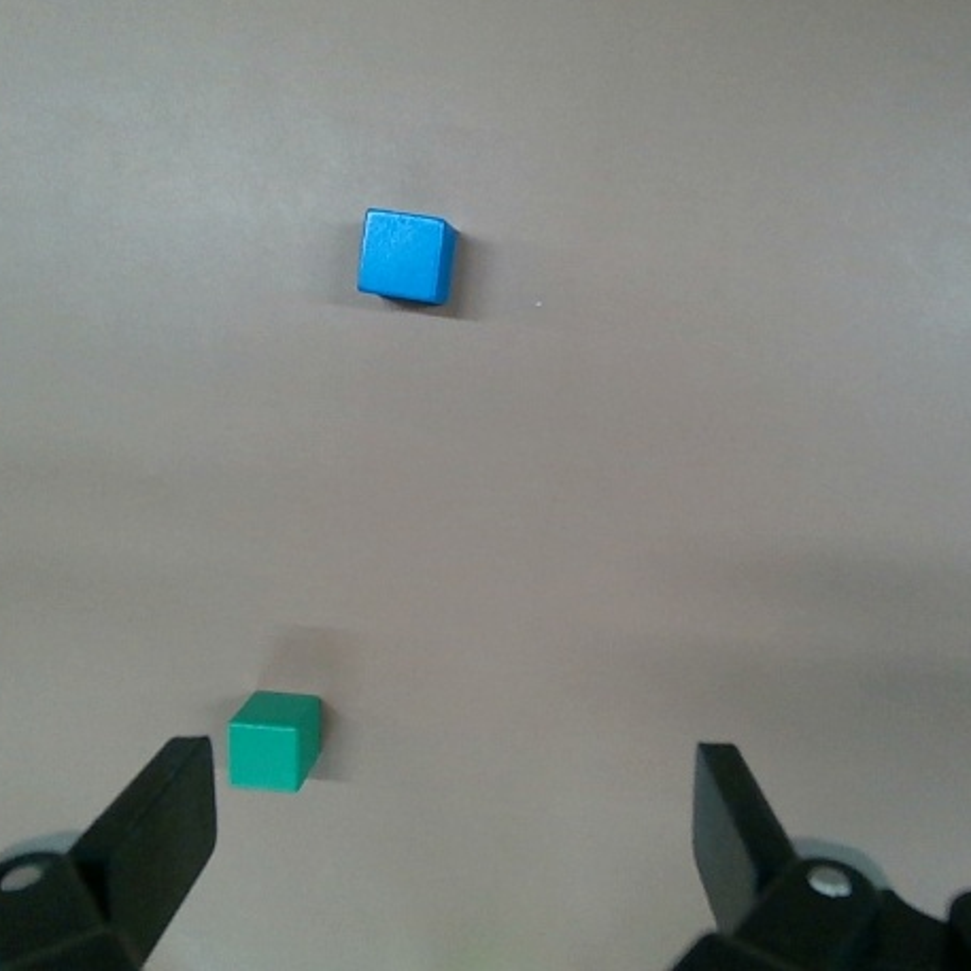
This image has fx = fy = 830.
Splitting the image down the middle, would the right piece hold less or more of the green cube near <275, 742> than the left piece?
(a) less
(b) more

a

If the green cube near <275, 742> were shoved to the right across the picture, would it head toward the edge or the middle?
(a) the edge
(b) the middle

b

